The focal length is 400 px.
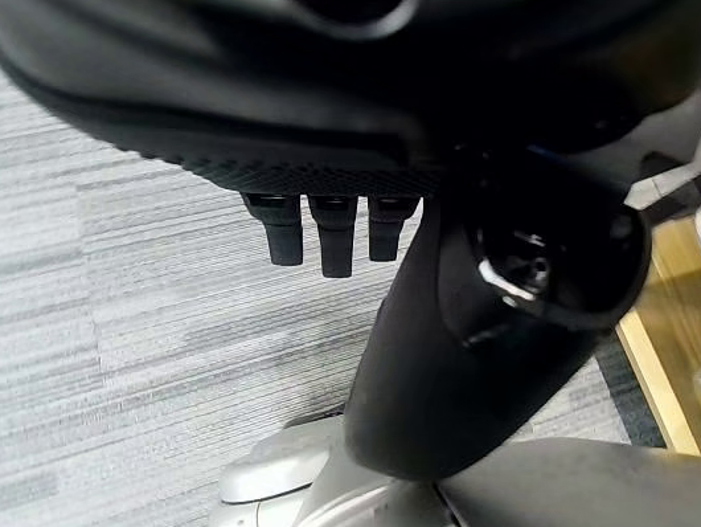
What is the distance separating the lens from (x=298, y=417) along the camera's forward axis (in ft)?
1.692

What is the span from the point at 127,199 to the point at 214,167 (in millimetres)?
589

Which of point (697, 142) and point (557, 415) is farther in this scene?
point (557, 415)

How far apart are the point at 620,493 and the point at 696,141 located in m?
0.066

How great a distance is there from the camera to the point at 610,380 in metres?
0.545

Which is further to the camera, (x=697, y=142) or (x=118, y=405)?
(x=118, y=405)

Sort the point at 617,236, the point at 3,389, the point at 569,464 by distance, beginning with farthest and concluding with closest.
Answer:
1. the point at 3,389
2. the point at 569,464
3. the point at 617,236

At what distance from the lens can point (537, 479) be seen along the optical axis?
0.079 metres

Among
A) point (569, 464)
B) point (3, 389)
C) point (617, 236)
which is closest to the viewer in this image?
point (617, 236)

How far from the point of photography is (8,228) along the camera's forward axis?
0.560 meters

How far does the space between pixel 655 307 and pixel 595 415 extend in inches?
6.55

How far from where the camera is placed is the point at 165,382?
0.519m

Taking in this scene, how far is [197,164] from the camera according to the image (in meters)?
0.068

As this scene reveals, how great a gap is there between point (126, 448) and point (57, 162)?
398 millimetres

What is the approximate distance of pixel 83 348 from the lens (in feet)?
1.723

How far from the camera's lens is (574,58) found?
0.149 ft

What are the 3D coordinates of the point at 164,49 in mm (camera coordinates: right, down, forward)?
(-21, -24, 47)

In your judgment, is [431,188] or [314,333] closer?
[431,188]

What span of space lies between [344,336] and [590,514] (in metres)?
0.483

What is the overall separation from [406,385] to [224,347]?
1.661ft

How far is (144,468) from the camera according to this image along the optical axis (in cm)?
49.1

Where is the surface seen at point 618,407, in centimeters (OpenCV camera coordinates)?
(37.4, 20.1, 53.6)

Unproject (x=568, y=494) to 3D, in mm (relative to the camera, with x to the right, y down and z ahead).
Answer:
(41, 44, 73)
